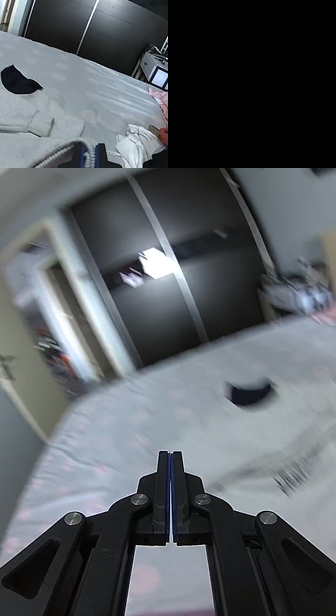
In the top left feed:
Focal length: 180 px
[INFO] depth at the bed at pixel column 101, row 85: 0.9 meters
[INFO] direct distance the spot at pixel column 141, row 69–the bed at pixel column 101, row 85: 0.9 meters
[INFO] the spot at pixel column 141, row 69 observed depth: 1.7 meters
